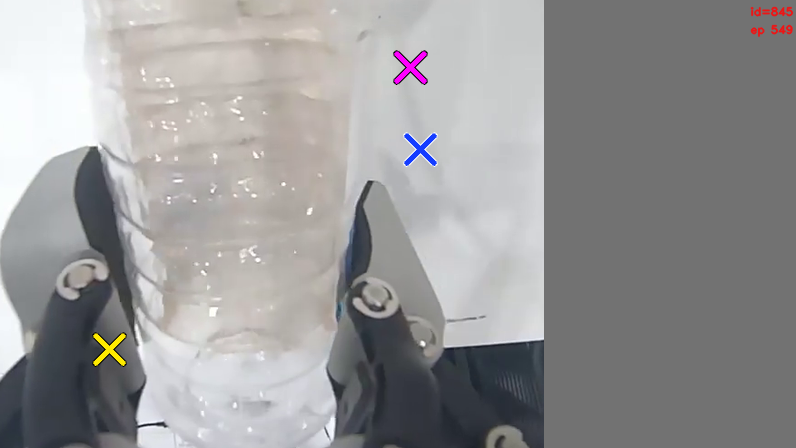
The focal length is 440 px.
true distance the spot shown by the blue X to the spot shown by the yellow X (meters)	0.112
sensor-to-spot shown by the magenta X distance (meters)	0.130
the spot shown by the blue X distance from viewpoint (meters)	0.146
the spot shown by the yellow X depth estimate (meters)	0.089
